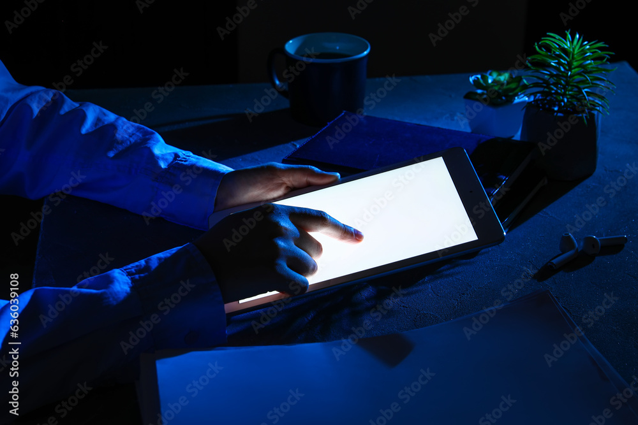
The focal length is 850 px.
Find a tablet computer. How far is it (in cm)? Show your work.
Pixel: (395, 219)
Edges: (226, 306), (484, 194)
Size in the image = √((484 − 226)² + (306 − 194)²) = 281 px
Physical size ≈ 23.3 cm
Distance from the camera = focal length × physical size ÷ size in the image = 850 × 23.3 ÷ 281 = 70.5 cm
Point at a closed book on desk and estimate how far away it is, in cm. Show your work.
Pixel: (421, 140)
Edges: (312, 136), (543, 174)
Size in the image = √((543 − 312)² + (174 − 136)²) = 234 px
Physical size ≈ 23.0 cm
Distance from the camera = focal length × physical size ÷ size in the image = 850 × 23.0 ÷ 234 = 83.5 cm
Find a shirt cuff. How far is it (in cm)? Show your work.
Pixel: (179, 299)
Edges: (155, 257), (207, 346)
Size in the image = √((207 − 155)² + (346 − 257)²) = 103 px
Physical size ≈ 7.9 cm
Distance from the camera = focal length × physical size ÷ size in the image = 850 × 7.9 ÷ 103 = 65.2 cm
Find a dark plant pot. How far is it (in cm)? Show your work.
Pixel: (563, 142)
Edges: (525, 113), (595, 166)
Size in the image = √((595 − 525)² + (166 − 113)²) = 88 px
Physical size ≈ 8.5 cm
Distance from the camera = focal length × physical size ÷ size in the image = 850 × 8.5 ÷ 88 = 82.1 cm
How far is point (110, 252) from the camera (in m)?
0.74
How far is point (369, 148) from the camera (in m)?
0.84
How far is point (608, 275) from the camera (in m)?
0.70
